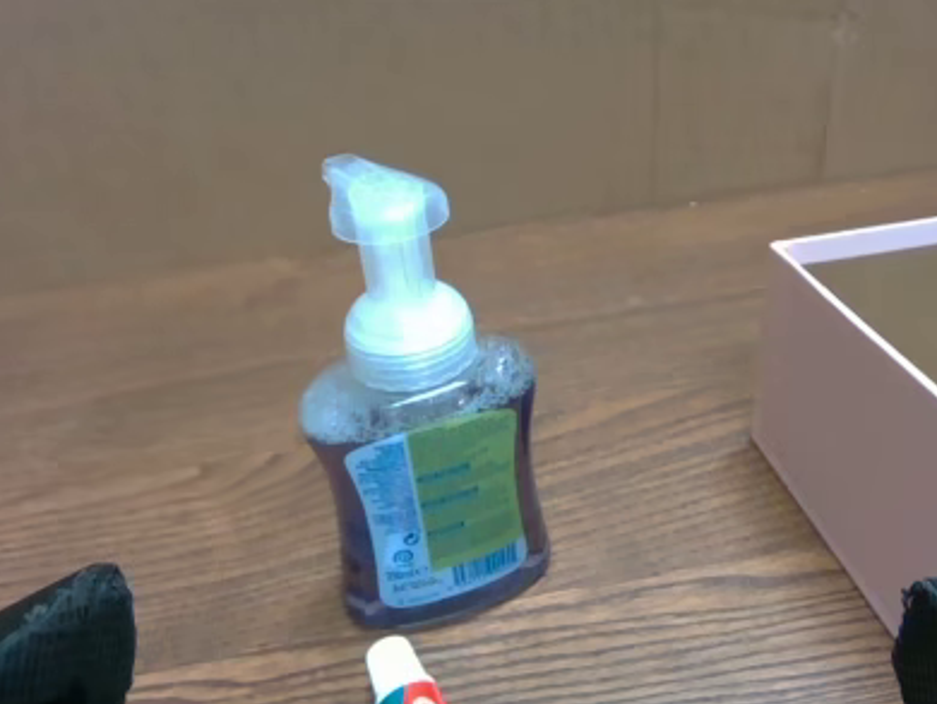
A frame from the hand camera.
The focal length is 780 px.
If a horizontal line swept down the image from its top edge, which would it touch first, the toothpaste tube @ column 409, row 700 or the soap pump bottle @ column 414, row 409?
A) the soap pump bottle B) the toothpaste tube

A

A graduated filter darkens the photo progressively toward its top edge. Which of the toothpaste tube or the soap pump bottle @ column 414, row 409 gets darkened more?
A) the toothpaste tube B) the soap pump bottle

B

